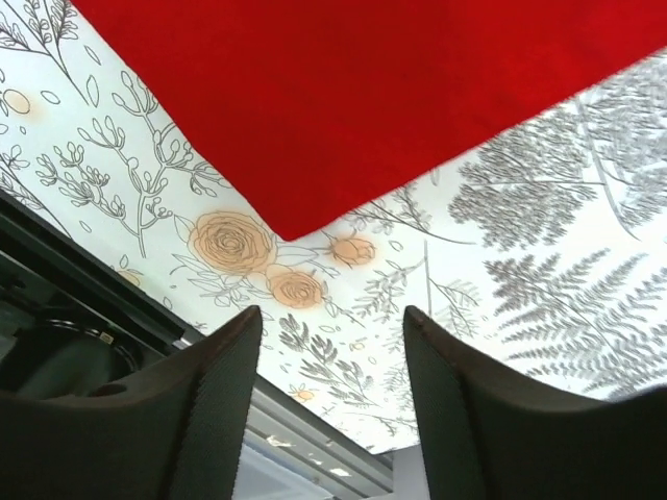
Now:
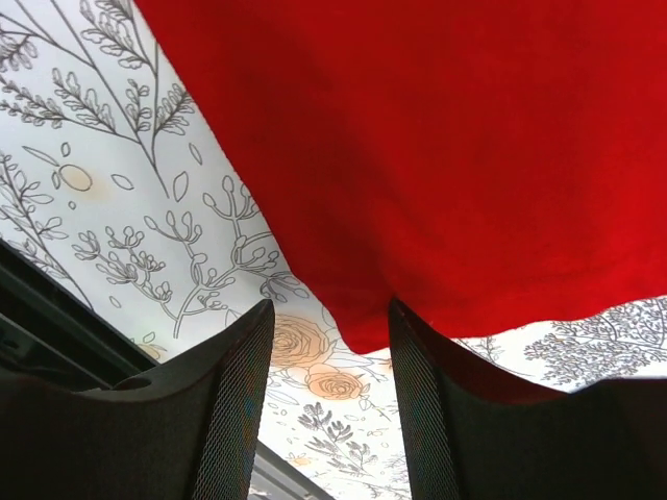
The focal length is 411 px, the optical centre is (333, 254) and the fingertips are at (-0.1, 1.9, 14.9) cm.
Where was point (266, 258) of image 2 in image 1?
[183, 151]
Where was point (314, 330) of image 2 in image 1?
[251, 224]
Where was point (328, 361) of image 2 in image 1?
[278, 260]
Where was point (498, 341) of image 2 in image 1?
[420, 204]
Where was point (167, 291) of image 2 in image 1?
[120, 205]
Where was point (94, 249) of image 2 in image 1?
[52, 172]
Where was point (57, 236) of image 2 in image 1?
[22, 165]
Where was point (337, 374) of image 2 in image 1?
[292, 274]
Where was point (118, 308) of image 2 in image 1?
[90, 233]
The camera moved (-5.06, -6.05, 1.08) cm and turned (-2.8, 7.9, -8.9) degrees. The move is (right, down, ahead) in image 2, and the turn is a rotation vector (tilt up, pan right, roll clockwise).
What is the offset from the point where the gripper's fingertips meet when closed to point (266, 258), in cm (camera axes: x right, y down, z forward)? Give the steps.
Match in image 1: (183, 151)
Lens distortion: small
Without the rotation = (183, 151) rotated by (2.8, -7.9, 8.9) degrees = (134, 94)
Disparity in y = 94 - 258 = -164 px
Pixels from centre = 94 - 254 = -160 px
Depth = (focal length * move down - pixels from centre * move ahead) / disparity = (411 * (-6.05) - (-160) * 1.08) / (-164) = (-2486.55 - (-172.8)) / (-164) = -2313.75 / (-164) = 14.1 cm
Right of the camera = (x - centre x) * depth / focal length = (266 - 333) * 14.1 / 411 = -2.3 cm
Down from the camera = (y - centre y) * depth / focal length = (258 - 254) * 14.1 / 411 = 0.1 cm
Offset = (right, down, depth) - fingertips = (-2.3, 0.1, 14.1) - (-0.1, 1.9, 14.9) = (-2.2, -1.8, -0.8) cm
Would closing now pinch that exact spot? maybe
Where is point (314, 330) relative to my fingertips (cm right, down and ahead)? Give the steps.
Match in image 1: (251, 224)
Lens distortion: small
Without the rotation = (251, 224) rotated by (2.8, -7.9, 8.9) degrees = (197, 185)
Disparity in y = 185 - 330 = -145 px
Pixels from centre = 185 - 254 = -69 px
Depth = (focal length * move down - pixels from centre * move ahead) / disparity = (411 * (-6.05) - (-69) * 1.08) / (-145) = (-2486.55 - (-74.52)) / (-145) = -2412.03 / (-145) = 16.6 cm
Right of the camera = (x - centre x) * depth / focal length = (314 - 333) * 16.6 / 411 = -0.8 cm
Down from the camera = (y - centre y) * depth / focal length = (330 - 254) * 16.6 / 411 = 3.1 cm
Offset = (right, down, depth) - fingertips = (-0.8, 3.1, 16.6) - (-0.1, 1.9, 14.9) = (-0.7, 1.2, 1.7) cm
Would closing now pinch that exact spot? no
